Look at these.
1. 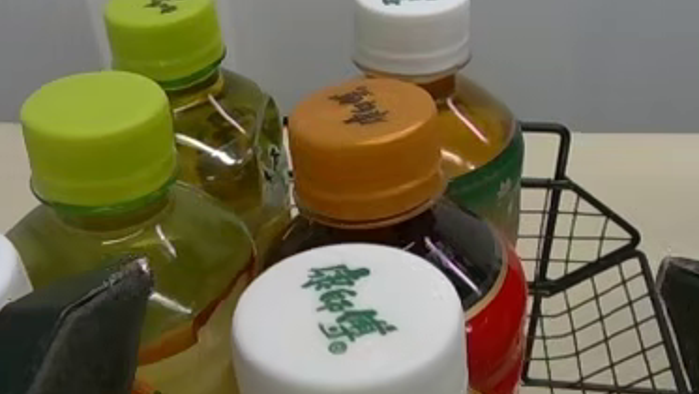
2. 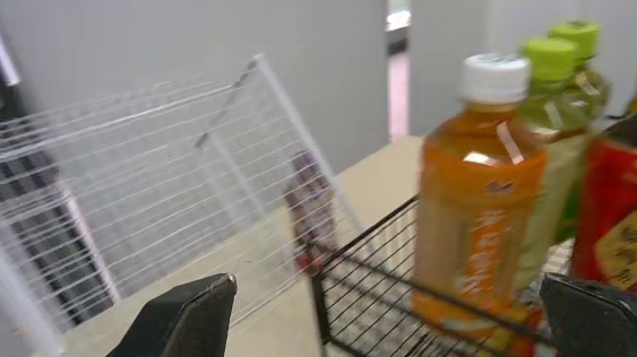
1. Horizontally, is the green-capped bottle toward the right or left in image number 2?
right
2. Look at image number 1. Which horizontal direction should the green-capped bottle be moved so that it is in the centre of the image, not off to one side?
right
